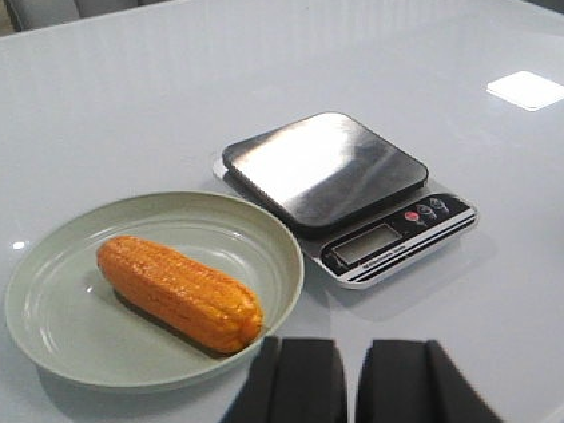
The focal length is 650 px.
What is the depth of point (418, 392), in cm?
9.8
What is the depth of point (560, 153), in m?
0.659
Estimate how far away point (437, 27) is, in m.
0.917
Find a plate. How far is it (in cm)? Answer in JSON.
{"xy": [71, 323], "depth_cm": 44.1}
